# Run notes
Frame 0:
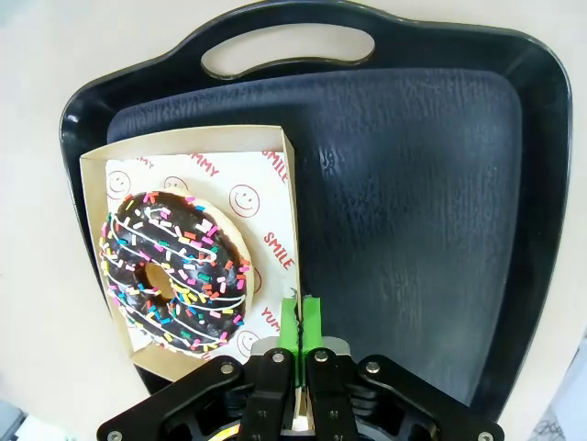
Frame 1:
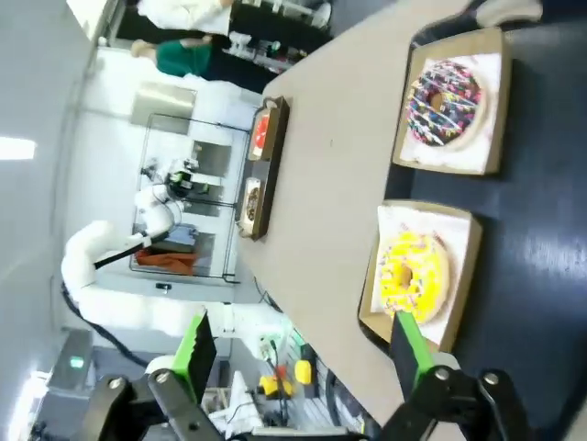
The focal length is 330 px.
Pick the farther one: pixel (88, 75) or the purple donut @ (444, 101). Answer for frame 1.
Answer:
pixel (88, 75)
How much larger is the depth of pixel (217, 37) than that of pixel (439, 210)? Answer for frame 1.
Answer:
229.7 centimeters
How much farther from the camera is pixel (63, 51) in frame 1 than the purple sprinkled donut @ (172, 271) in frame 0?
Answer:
252.5 centimeters
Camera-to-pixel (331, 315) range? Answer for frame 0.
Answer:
20.7 centimeters
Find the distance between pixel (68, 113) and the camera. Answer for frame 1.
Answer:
332.7 centimeters
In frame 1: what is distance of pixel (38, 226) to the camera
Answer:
298.8 centimeters
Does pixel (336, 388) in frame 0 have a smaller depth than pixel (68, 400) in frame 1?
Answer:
yes
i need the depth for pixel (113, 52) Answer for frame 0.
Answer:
16.8 centimeters
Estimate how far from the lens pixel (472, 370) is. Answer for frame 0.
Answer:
21.1 centimeters
